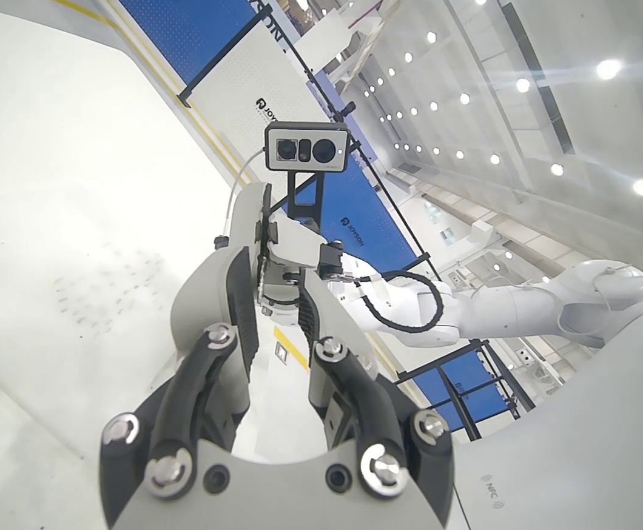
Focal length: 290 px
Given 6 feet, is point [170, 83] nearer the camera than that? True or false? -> false
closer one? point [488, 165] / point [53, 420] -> point [53, 420]
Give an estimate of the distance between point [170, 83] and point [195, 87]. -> 0.8 feet
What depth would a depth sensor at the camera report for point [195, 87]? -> 8.8 feet
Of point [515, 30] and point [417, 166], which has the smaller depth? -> point [515, 30]
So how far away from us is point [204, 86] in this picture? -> 8.8 feet
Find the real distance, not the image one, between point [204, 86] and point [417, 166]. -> 23.0 feet
